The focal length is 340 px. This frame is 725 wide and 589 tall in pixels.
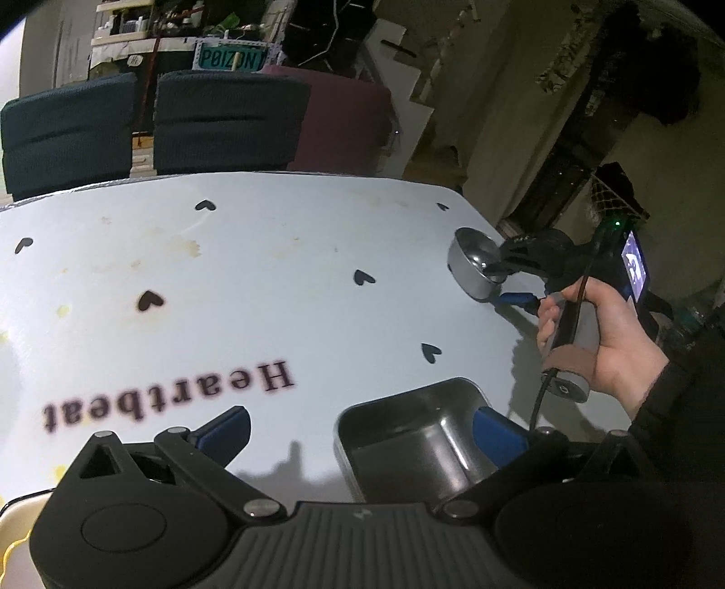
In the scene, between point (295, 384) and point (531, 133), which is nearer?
point (295, 384)

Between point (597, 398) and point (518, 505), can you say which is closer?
point (518, 505)

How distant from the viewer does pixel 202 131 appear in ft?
1.987

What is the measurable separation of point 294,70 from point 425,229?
4.584 ft

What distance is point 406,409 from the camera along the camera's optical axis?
255 mm

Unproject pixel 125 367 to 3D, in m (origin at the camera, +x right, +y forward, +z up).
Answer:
(-0.184, 0.214, -0.027)

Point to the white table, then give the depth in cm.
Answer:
(272, 272), 33.0 cm

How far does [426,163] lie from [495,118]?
702 mm

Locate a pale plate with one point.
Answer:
(13, 521)

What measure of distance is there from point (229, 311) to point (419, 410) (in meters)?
0.182

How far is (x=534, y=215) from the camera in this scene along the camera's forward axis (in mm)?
2259

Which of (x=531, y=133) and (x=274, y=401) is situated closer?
(x=274, y=401)

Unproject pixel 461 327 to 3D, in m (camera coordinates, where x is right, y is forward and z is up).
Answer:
(0.110, 0.374, 0.005)

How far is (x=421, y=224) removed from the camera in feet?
1.642

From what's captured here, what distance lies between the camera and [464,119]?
2.239 meters

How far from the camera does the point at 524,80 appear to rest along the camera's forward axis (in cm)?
178.9

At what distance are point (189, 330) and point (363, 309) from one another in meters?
0.167

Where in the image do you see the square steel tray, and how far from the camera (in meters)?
(408, 435), 0.265 meters

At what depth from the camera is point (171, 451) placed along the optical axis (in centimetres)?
7.5

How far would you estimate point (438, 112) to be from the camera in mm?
2055
